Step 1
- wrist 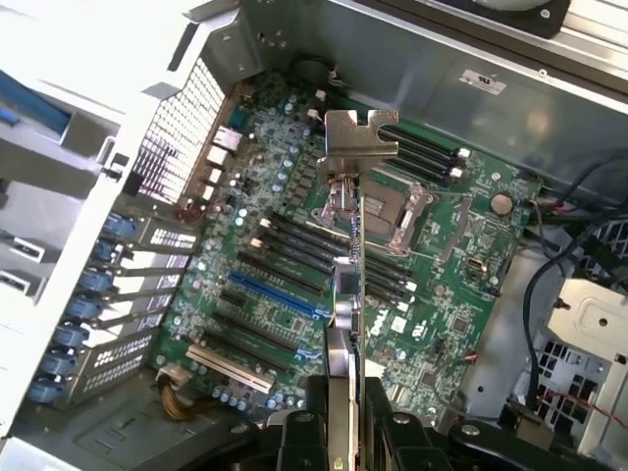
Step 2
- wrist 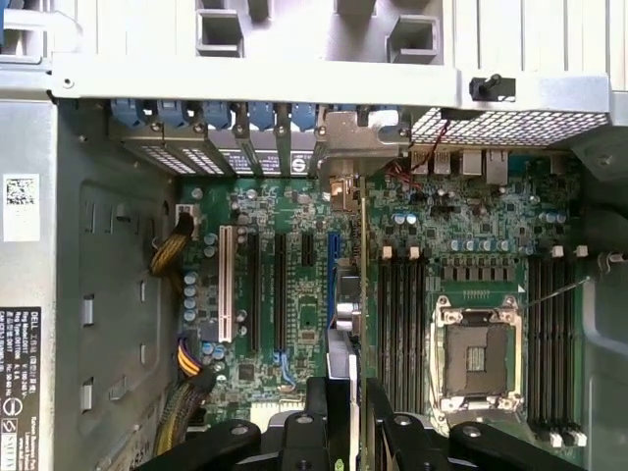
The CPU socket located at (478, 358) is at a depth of 308 mm.
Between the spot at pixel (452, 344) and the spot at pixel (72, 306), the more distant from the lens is the spot at pixel (452, 344).
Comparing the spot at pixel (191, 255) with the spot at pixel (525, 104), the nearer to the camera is the spot at pixel (525, 104).
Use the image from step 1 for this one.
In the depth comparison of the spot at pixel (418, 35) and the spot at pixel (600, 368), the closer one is the spot at pixel (418, 35).
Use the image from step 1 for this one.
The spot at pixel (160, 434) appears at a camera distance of 293 mm.
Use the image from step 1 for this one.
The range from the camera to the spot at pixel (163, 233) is 302 mm.
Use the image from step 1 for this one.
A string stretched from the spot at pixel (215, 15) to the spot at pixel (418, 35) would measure 135 mm.
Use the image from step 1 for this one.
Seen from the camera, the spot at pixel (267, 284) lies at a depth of 376 mm.
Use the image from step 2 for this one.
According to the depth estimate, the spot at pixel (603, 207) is 293 mm from the camera.
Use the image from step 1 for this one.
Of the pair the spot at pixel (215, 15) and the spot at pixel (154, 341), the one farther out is the spot at pixel (154, 341).
